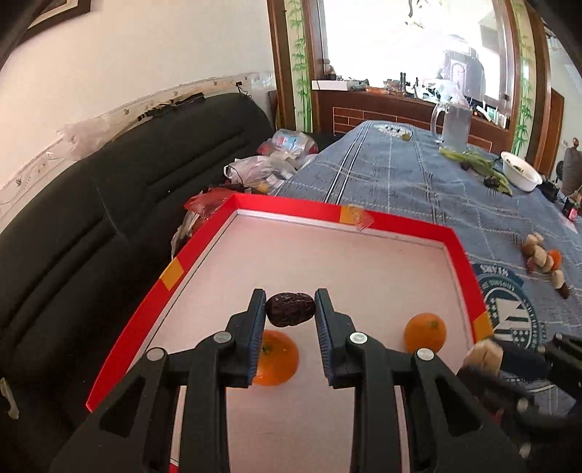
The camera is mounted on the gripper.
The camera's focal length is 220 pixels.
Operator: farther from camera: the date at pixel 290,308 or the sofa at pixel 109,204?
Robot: the sofa
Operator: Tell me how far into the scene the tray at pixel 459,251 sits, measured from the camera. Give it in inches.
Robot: 7.1 inches
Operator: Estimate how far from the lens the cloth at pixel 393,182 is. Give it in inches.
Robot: 13.0 inches
